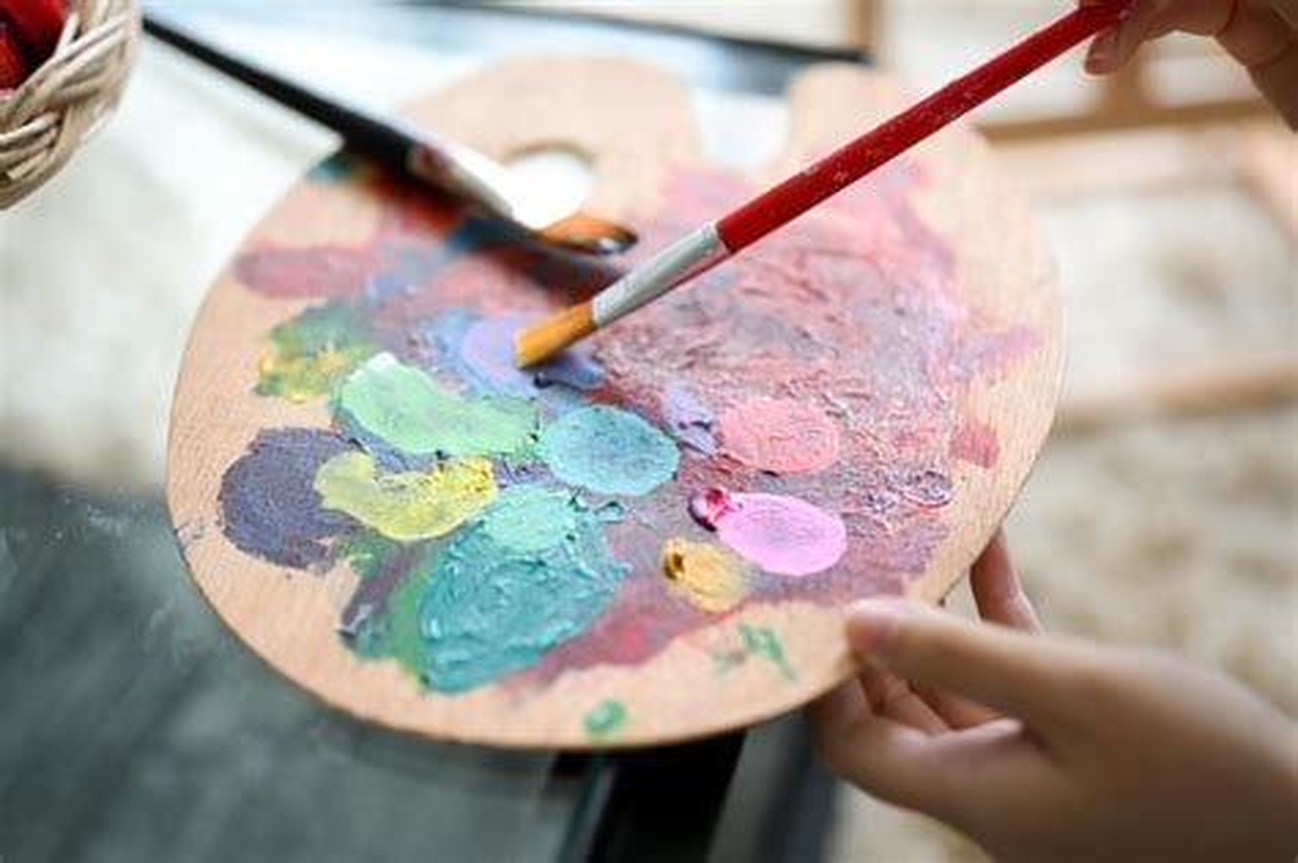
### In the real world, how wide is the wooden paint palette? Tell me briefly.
Something like 27.0 cm.

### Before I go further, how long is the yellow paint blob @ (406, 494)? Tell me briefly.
Estimated 5.2 cm.

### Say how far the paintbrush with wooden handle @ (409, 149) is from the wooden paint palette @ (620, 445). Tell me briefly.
Close to 16.5 cm.

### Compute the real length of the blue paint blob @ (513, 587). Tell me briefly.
Best guess, 6.4 cm.

